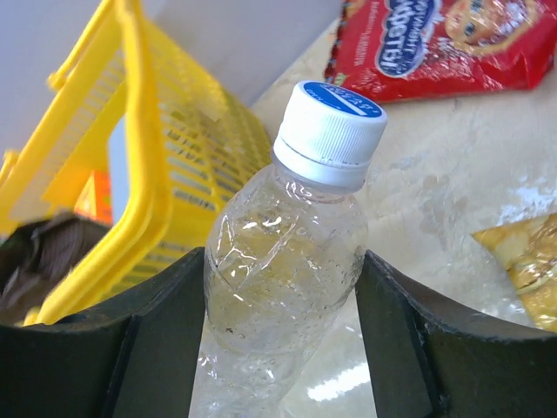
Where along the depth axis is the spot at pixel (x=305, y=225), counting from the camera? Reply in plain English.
11.4 cm, roughly.
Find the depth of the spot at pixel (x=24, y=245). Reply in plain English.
30.5 cm from the camera.
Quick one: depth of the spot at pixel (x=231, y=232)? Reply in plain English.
I'd estimate 12.0 cm.
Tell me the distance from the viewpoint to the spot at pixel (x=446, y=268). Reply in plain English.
30.1 cm from the camera.
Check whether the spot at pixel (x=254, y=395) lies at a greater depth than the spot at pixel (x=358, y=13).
Nope
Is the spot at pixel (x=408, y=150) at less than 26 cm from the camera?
Nope
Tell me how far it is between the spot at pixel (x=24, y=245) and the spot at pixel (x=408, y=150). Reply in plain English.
Around 37.8 cm, point to point.
